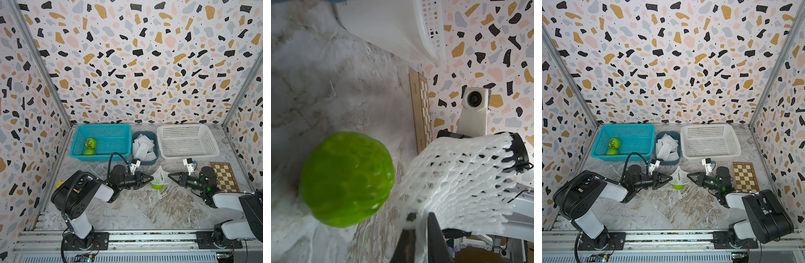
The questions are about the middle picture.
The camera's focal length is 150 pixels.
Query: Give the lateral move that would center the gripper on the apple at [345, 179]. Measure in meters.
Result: 0.055 m left
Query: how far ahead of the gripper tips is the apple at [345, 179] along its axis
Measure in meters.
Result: 0.017 m
